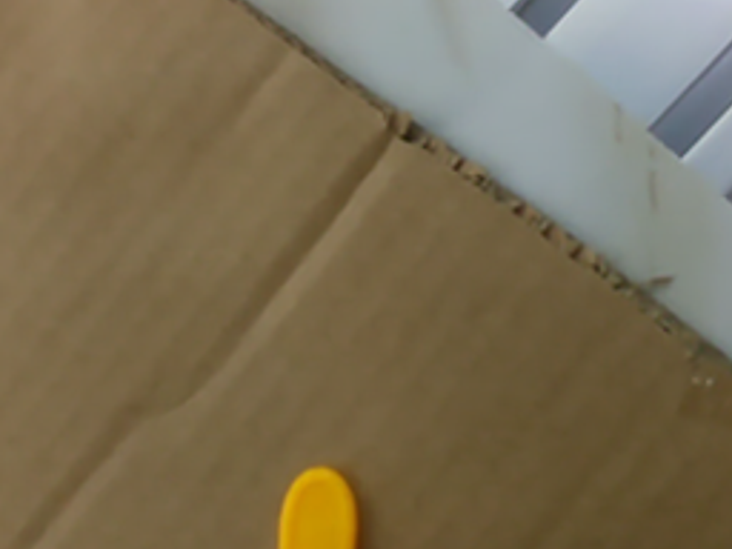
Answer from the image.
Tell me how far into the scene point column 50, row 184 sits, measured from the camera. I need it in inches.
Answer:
11.5 in
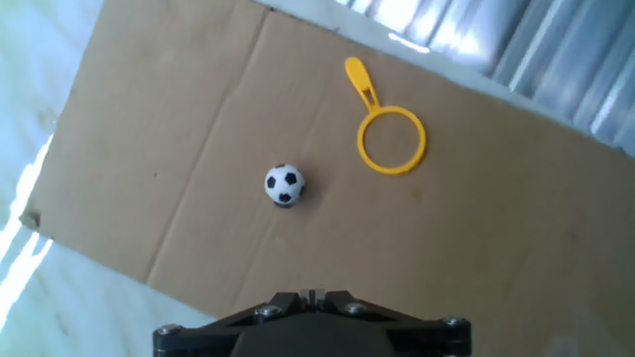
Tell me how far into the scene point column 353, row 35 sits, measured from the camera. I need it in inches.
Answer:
16.2 in
